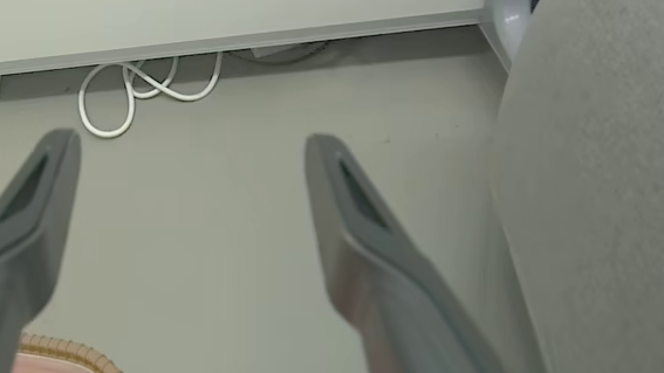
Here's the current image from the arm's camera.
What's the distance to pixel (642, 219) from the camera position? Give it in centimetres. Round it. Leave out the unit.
27
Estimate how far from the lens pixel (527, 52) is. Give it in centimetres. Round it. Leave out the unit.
40
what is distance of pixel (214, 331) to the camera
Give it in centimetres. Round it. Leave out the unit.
52
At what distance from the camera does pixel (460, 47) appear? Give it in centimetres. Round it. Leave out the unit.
78
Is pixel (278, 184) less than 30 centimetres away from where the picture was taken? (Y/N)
N
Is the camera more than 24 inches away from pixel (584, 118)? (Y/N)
N
